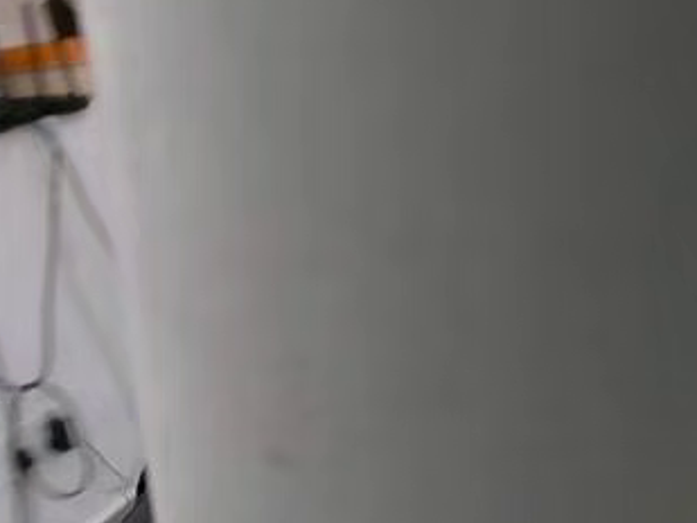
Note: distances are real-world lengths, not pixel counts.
Input: Measure the straight-line distance from the spot at (316, 472) to the spot at (513, 73).
Output: 2.4 cm
Input: What distance is the spot at (501, 332) from the camera at?
Output: 4.6 cm
Input: Depth reading at the spot at (524, 348)?
Output: 4.6 cm
Input: depth of the spot at (513, 73)
Output: 4.2 cm
Input: How far away does the spot at (533, 280) sit from the point where this was shot?
Output: 4.4 cm
Input: What distance separates the spot at (316, 472) from the camera?
Output: 5.1 cm
Input: The spot at (533, 280) is how far from the spot at (501, 332)?
Output: 0.3 cm
